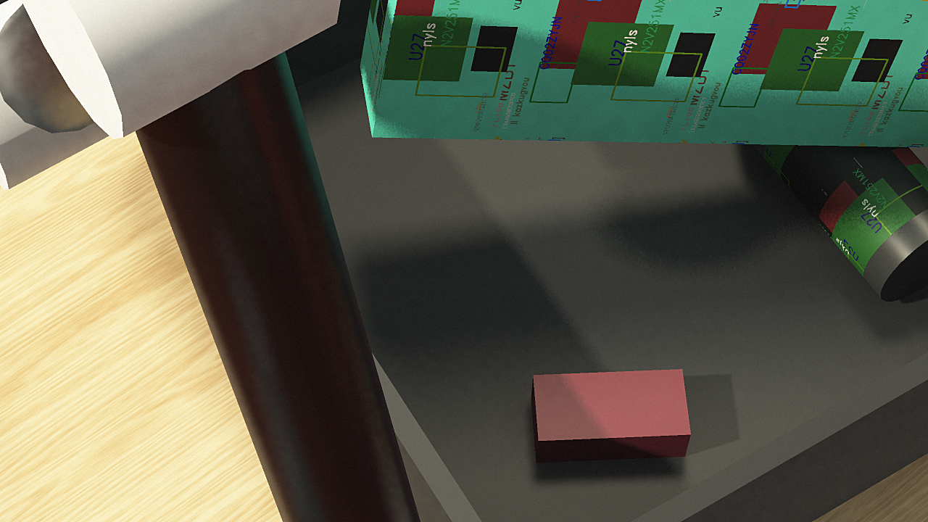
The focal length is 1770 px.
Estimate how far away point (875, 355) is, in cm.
98.6
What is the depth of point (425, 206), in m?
1.03
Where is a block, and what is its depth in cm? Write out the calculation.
Position in the image: (610, 415)
Opposite edges: (533, 419), (687, 412)
Apparent span = √((687 - 533)² + (419 - 412)²) = 154 px
True span ≈ 8.2 cm
Depth = focal length · true span / apparent span = 1770 · 8.2 / 154 = 94.2 cm
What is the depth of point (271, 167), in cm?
53.5
